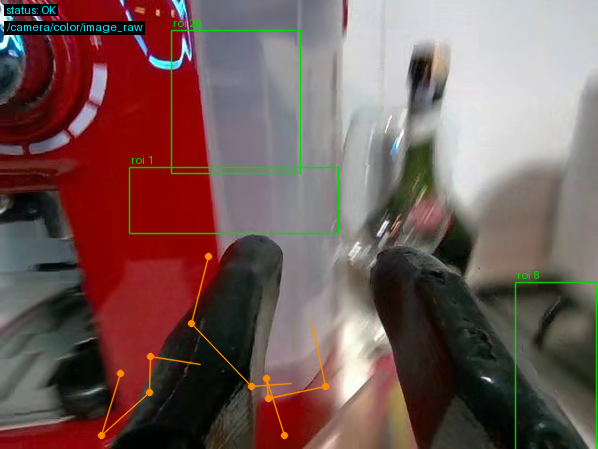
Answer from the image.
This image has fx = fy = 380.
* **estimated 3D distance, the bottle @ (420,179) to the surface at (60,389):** 29.6 cm.
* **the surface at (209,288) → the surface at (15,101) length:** 11.7 cm.
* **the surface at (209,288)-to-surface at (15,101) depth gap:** 5.9 cm.
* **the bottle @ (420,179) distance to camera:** 31.7 cm.
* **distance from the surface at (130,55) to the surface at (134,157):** 3.8 cm.
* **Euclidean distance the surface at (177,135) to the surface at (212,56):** 3.4 cm.
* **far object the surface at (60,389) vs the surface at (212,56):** The surface at (60,389).
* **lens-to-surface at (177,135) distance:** 15.3 cm.
